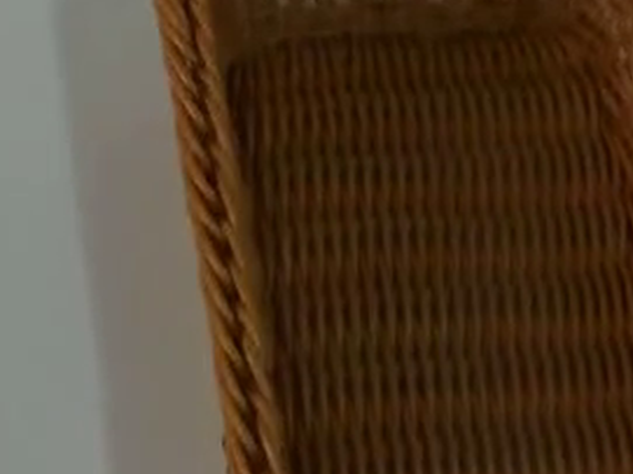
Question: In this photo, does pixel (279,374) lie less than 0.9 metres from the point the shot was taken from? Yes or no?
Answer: Yes

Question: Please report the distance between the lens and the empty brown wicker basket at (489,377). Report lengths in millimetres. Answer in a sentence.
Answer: The camera sees the empty brown wicker basket at (489,377) at a depth of 445 millimetres.

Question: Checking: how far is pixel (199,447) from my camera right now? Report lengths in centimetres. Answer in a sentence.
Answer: In this image, the depth of pixel (199,447) is roughly 42.4 centimetres.

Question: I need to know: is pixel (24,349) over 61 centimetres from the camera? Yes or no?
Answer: No

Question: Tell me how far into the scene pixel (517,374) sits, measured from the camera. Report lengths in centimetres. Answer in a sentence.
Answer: In camera coordinates, pixel (517,374) has a depth of 44.6 centimetres.

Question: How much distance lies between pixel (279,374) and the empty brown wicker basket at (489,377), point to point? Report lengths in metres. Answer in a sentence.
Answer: Pixel (279,374) and the empty brown wicker basket at (489,377) are 0.066 metres apart.

